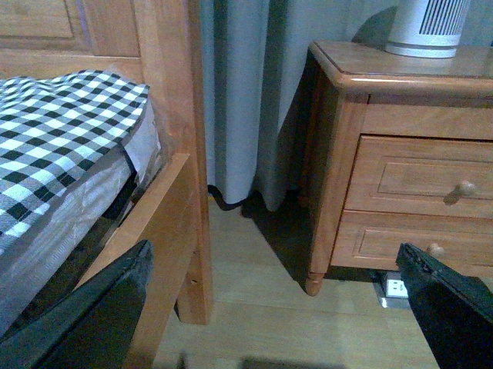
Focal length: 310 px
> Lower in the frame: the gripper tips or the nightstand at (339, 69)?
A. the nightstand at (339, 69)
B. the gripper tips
B. the gripper tips
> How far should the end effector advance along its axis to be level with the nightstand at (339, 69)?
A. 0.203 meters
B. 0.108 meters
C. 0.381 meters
C. 0.381 meters
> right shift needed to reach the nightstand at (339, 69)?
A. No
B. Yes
B. Yes
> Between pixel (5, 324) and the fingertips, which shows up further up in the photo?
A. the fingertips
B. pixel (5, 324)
A. the fingertips
